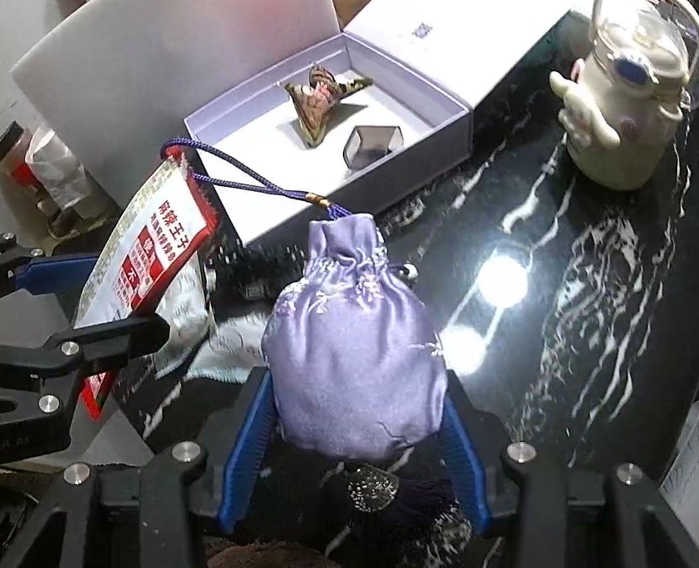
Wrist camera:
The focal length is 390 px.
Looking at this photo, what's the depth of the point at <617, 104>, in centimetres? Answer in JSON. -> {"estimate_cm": 20.2}
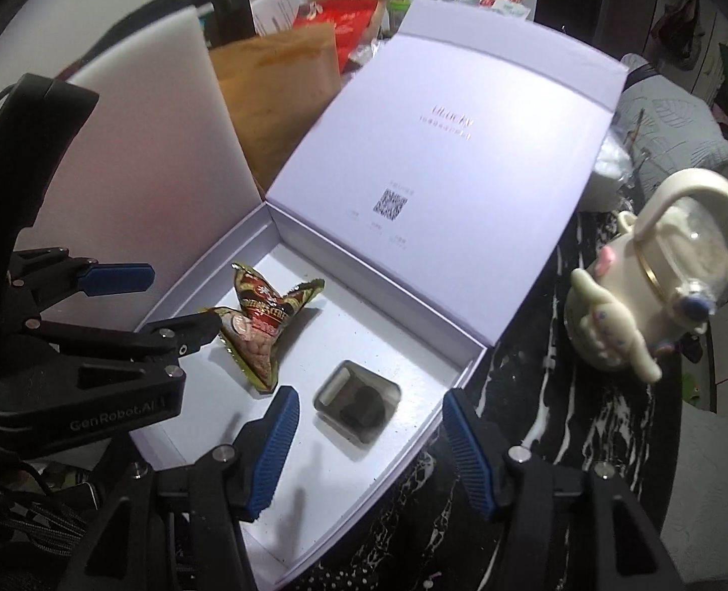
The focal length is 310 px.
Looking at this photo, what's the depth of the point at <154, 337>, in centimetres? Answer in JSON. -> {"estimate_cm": 11.9}
